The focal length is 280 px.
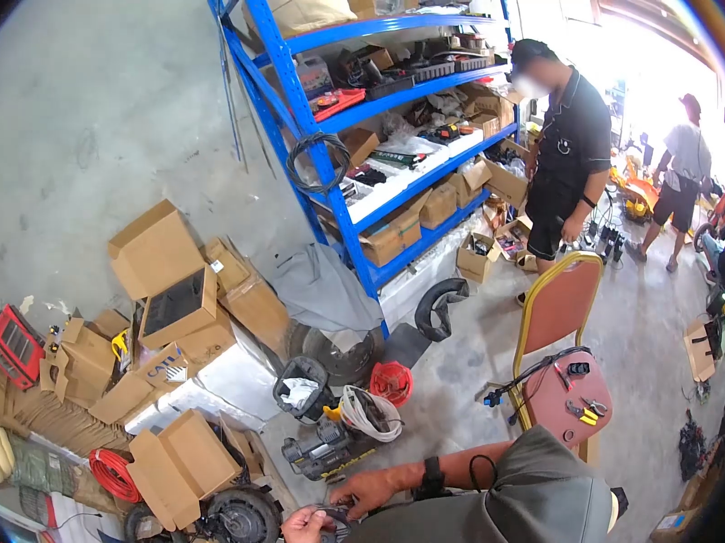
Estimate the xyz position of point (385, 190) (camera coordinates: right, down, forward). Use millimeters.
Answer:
(95, -331, 1098)

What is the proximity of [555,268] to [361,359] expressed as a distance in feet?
3.662

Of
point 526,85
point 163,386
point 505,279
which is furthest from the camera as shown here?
point 505,279

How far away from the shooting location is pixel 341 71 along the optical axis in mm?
985

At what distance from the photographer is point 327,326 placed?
1339 mm

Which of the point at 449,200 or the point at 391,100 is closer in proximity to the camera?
the point at 391,100

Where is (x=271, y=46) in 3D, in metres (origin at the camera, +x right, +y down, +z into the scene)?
(-0.235, -0.619, 0.544)

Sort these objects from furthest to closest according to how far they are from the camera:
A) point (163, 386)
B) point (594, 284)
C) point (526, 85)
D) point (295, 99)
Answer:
point (526, 85) > point (163, 386) > point (594, 284) > point (295, 99)

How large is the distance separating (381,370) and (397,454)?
478mm

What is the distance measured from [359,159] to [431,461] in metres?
1.207

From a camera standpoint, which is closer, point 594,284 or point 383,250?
point 594,284

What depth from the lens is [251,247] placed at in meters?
1.283

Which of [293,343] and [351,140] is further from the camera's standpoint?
[293,343]

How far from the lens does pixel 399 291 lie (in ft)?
5.264

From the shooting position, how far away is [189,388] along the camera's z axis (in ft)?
3.137

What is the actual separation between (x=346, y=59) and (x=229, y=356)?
141.0cm

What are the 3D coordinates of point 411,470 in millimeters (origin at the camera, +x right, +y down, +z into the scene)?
(89, 338, 382)

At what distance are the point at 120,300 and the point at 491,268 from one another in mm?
2213

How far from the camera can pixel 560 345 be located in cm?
131.7

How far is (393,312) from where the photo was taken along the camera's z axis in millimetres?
1666

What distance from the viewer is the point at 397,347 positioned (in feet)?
5.380

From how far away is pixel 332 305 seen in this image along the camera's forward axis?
51.58 inches

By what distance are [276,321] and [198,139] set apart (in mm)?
929
